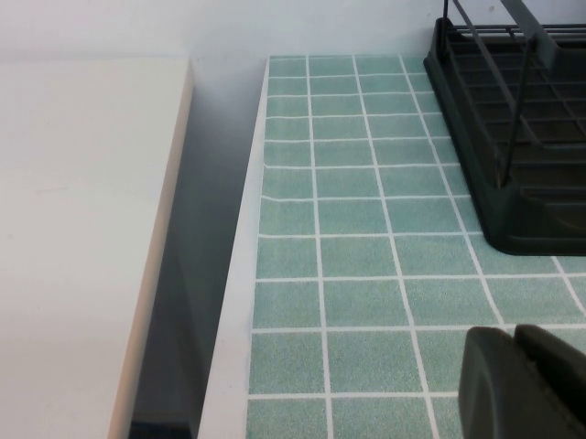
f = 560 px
(1) Depth of the spot at (274, 183) minus depth of the spot at (443, 297), in millimeters? Leave out the unit.
Solution: 94
(2) Please report the distance between the lens and the spot at (103, 364). Give it in millimeters. Leave out the unit.
Solution: 313
(3) Quick sanity check: the spot at (199, 112) more than 300 millimetres out from the camera?
Solution: Yes
(4) Give me the depth of the spot at (501, 414). Give it in millimeters. Leave out the unit.
Solution: 82
(5) the depth at the spot at (429, 281), in millimeters? Leave out the unit.
Solution: 341
(6) Checking: how far is the spot at (231, 122) from my camera right now, in millimeters? Leave out the unit.
Solution: 671
